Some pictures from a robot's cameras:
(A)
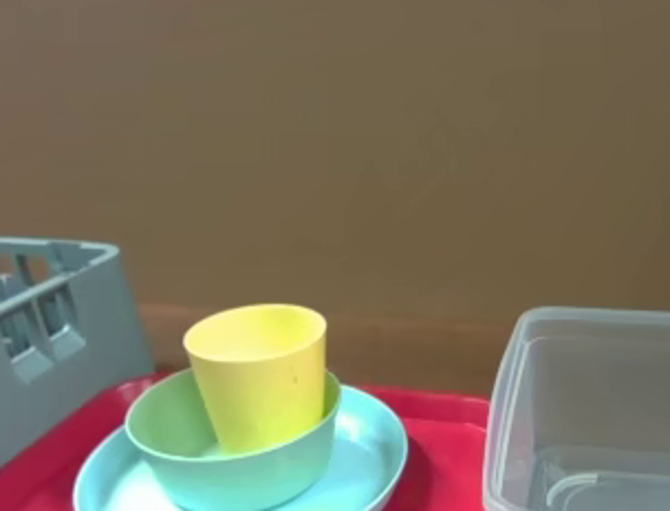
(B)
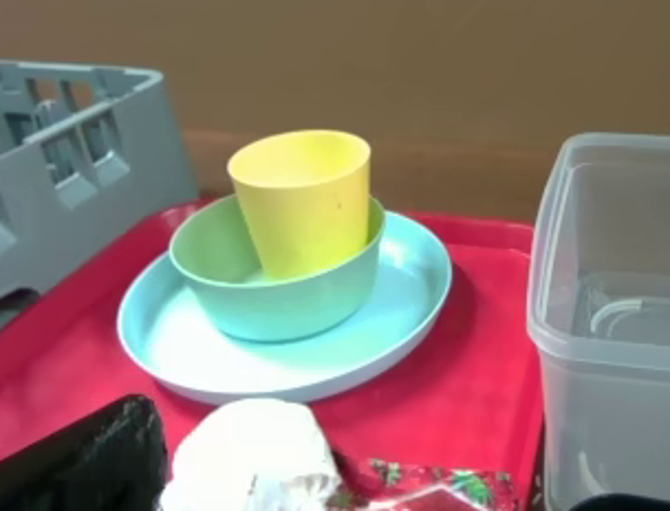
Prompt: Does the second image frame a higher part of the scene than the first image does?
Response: no

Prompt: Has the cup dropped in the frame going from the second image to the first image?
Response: yes

